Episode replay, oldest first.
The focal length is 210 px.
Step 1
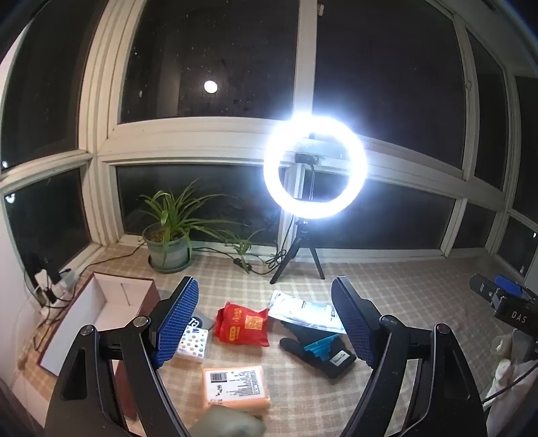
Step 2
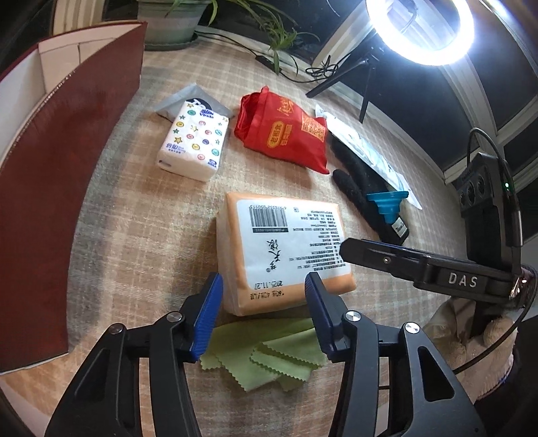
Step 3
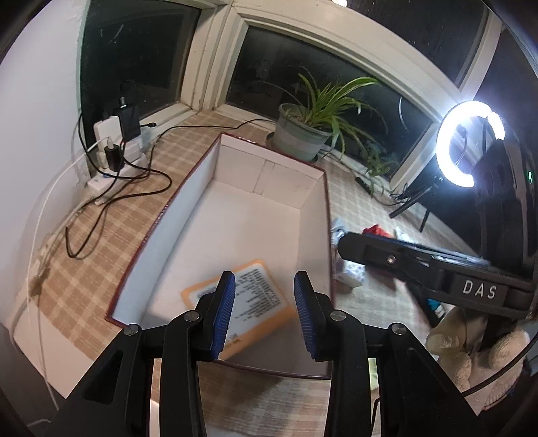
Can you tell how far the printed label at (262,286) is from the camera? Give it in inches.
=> Estimated at 8.9 inches.
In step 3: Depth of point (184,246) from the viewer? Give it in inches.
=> The depth is 10.7 inches.
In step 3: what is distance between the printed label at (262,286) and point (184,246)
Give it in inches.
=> Estimated: 5.0 inches.
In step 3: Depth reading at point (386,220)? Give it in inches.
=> 20.0 inches.
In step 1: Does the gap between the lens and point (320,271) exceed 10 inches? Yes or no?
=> yes
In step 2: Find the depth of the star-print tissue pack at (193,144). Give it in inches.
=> Looks like 6.3 inches.
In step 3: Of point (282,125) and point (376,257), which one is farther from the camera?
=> Point (282,125) is deeper.
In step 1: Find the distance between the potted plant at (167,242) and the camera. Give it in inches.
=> That's 18.7 inches.
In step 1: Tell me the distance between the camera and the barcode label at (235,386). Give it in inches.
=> 10.2 inches from the camera.
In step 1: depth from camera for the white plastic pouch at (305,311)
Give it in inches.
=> Its depth is about 17.9 inches.
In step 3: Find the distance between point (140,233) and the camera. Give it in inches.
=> Looks like 10.3 inches.
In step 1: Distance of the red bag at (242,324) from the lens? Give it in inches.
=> Around 15.5 inches.
